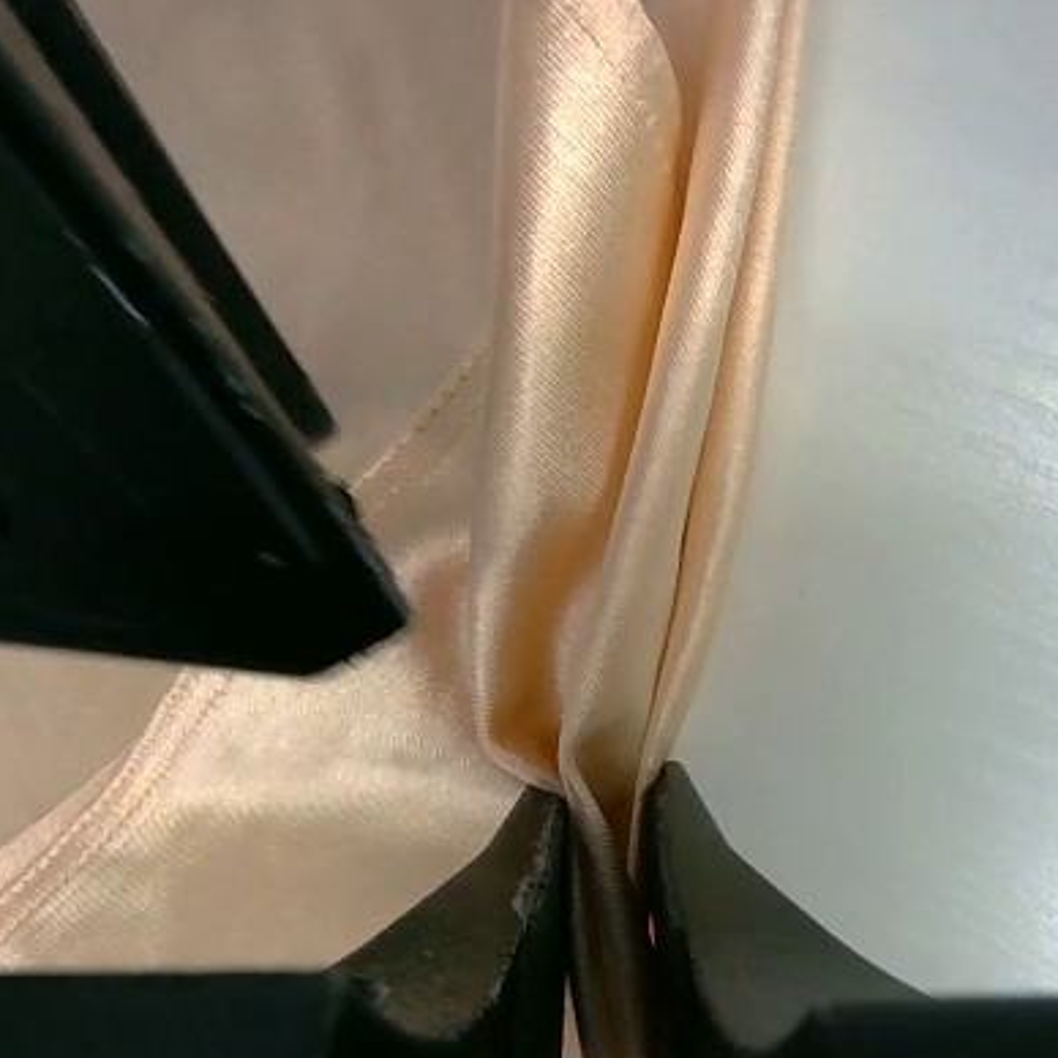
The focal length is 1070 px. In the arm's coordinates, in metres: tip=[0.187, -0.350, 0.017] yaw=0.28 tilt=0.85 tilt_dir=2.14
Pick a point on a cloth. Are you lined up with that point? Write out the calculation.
Cloth: pixel (497, 205)
Spot straight below the gripper: (605, 787)
Offset right in the image ≈ -0.012 m
Offset up in the image ≈ 0.078 m
Image right, in the arm's axes = (cos(yaw), sin(yaw)) = (cos(0.28), sin(0.28)) = (0.961, 0.276)
Image up, in the arm's axes = (-sin(yaw), cos(yaw)) = (-0.276, 0.961)
Move = offset right * image right + offset up * image up = -0.012 * (0.961, 0.276) + 0.078 * (-0.276, 0.961) = (-0.033, 0.072) m
Goal = tip + move = (0.187, -0.350) + (-0.033, 0.072) = (0.154, -0.278) m
Distance to move = sqrt((-0.033)^2 + 0.072^2) = 0.079 m
Lined up (within 0.02 m)? 0.079 >= 0.02, so no
